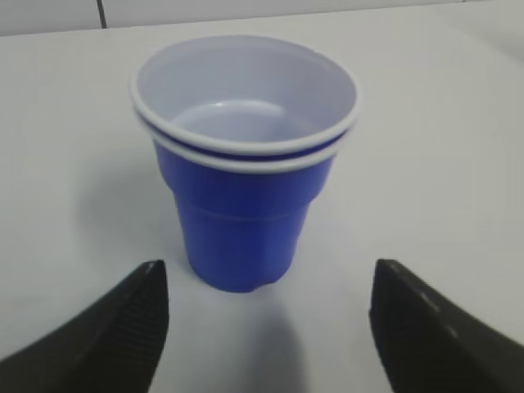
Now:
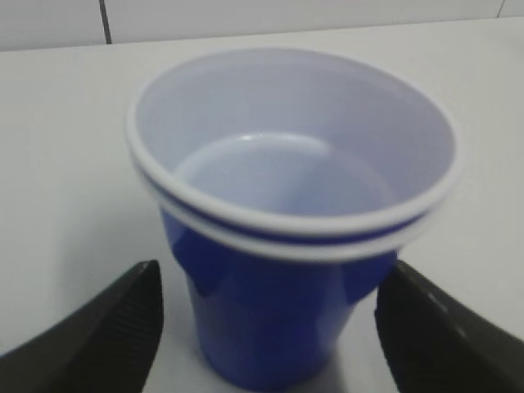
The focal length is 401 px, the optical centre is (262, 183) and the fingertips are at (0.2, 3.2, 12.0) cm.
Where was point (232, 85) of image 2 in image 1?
[211, 62]
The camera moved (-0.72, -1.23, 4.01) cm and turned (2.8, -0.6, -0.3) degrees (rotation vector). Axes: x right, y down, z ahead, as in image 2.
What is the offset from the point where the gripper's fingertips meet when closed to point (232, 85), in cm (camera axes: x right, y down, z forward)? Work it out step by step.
In image 1: (211, 62)
Lens distortion: small, but the point shifts too little to triangulate reliably
Estimated depth ≈ 13.0 cm
Right of the camera = (x − centre x) × depth / focal length = (232 − 262) × 13.0 / 401 = -1.0 cm
Down from the camera = (y − centre y) × depth / focal length = (85 − 183) × 13.0 / 401 = -3.2 cm
From the fingertips = (right, down, depth) − fingertips = (-1.0, -3.2, 13.0) − (0.2, 3.2, 12.0) = (-1.2, -6.4, 1.0) cm
Between the fingers? no
